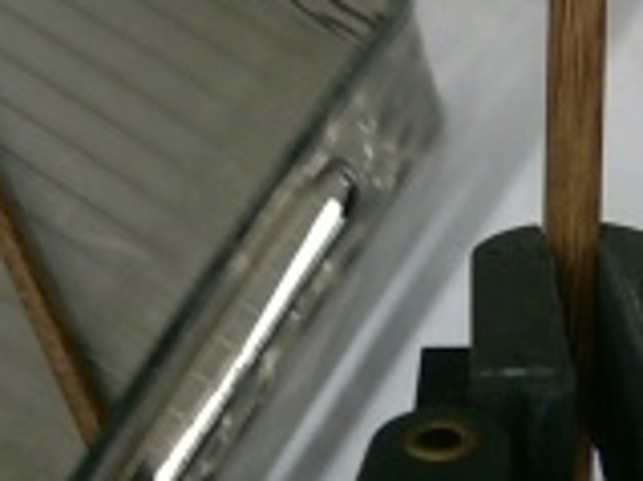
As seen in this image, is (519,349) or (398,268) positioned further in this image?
(398,268)

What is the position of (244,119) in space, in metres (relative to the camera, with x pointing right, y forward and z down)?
(-0.018, 0.232, -0.031)

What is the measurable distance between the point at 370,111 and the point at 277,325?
0.166ft

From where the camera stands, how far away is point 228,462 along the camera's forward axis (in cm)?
21.8

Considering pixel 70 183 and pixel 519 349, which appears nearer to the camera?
pixel 519 349

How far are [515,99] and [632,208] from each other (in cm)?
4.1

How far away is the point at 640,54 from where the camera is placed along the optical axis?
0.212m

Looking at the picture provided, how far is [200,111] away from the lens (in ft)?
0.772

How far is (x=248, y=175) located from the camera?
229 millimetres

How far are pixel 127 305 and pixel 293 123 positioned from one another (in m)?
0.061

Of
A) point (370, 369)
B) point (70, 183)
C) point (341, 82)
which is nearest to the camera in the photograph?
point (341, 82)

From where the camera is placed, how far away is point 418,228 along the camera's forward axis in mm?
219

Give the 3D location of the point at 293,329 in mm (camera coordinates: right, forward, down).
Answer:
(-5, 202, 20)

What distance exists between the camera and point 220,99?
0.235m

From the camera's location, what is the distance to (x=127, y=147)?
23.8cm

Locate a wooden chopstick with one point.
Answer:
(576, 58)

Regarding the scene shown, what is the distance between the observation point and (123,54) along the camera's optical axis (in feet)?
0.795

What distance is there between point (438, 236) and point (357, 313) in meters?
0.027
